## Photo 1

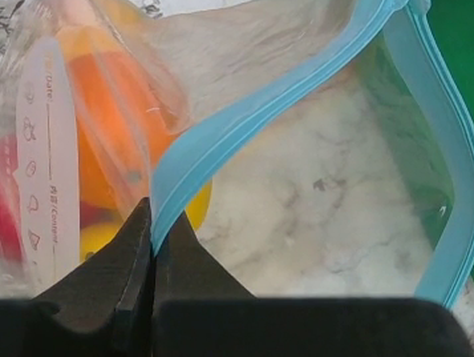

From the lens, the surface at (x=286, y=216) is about 37.2cm away.
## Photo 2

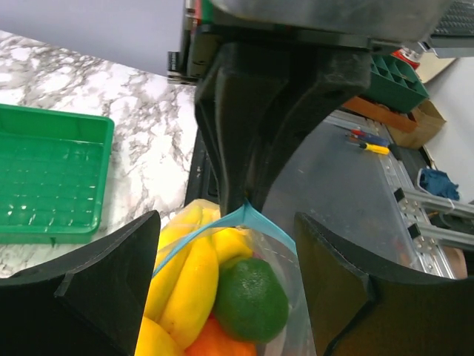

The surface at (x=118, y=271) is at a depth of 9.7cm.
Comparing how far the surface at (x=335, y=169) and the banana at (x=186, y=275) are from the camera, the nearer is the banana at (x=186, y=275).
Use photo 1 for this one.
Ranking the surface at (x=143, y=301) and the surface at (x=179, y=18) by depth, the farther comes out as the surface at (x=179, y=18).
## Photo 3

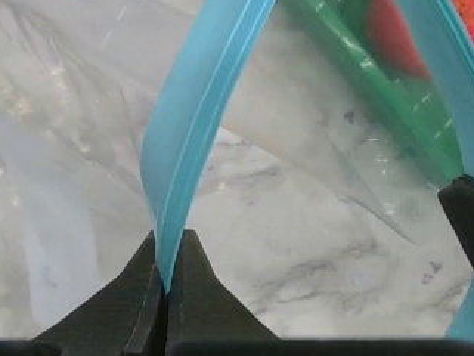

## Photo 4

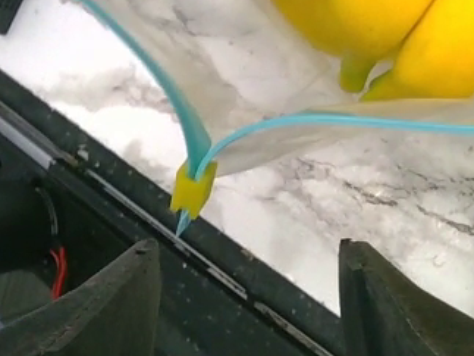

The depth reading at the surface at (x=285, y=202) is 32.4cm.
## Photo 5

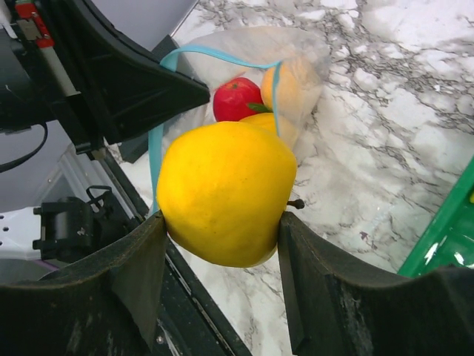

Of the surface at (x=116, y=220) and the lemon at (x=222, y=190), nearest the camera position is the lemon at (x=222, y=190).
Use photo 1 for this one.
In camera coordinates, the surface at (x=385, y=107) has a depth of 39.9cm.
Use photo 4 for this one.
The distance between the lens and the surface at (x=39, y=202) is 40.6cm.
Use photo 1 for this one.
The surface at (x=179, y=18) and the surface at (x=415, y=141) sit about 19.8cm from each other.
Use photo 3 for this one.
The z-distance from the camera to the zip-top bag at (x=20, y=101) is 35.1cm.
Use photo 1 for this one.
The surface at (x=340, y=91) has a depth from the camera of 39.0cm.
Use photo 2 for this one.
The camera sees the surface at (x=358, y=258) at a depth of 8.6cm.
